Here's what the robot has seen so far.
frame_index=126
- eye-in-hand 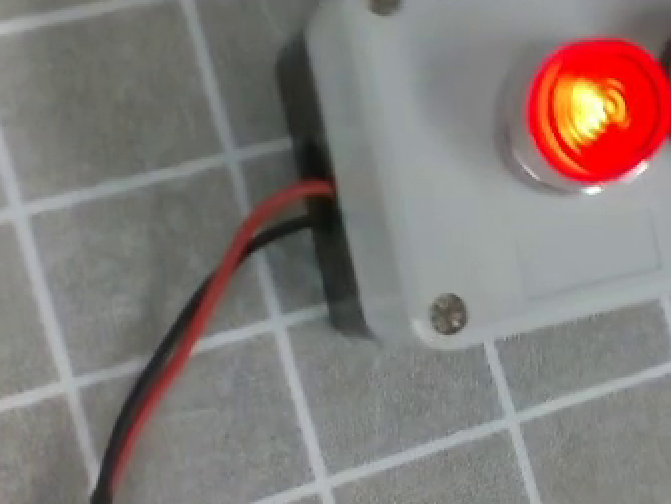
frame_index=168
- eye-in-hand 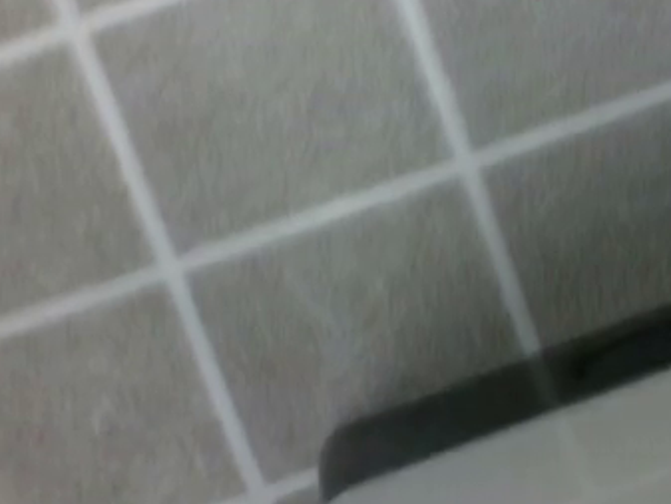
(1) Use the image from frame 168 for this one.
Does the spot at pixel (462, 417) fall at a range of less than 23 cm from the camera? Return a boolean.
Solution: True
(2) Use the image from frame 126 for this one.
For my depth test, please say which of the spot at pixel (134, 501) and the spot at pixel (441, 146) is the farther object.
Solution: The spot at pixel (134, 501)
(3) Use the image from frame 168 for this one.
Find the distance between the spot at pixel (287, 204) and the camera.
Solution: About 17.6 cm
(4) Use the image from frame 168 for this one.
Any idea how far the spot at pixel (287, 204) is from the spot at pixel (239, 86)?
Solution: About 1.8 cm
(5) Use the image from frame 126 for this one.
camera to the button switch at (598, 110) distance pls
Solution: About 21.4 cm
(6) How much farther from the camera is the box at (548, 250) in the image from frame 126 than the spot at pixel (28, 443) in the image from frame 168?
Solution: 3.6 cm
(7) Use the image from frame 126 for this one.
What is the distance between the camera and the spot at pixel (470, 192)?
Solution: About 21.4 cm
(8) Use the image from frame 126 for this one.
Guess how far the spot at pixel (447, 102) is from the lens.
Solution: About 21.4 cm
